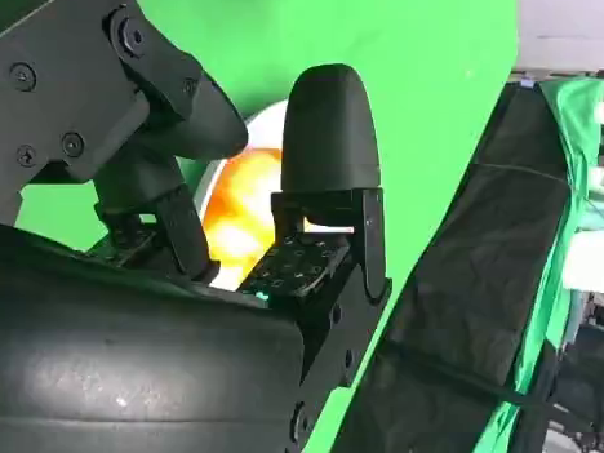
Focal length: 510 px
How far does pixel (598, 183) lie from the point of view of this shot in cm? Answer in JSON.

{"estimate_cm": 111.8}

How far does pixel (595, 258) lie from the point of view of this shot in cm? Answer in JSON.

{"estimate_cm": 103.7}

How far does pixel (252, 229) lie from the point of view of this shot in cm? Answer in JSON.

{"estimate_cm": 28.9}

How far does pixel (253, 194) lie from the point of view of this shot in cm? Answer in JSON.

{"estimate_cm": 29.0}

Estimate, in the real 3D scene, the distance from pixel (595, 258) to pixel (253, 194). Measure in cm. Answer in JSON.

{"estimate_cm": 98.3}

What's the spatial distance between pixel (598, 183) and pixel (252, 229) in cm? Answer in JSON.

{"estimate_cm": 108.4}

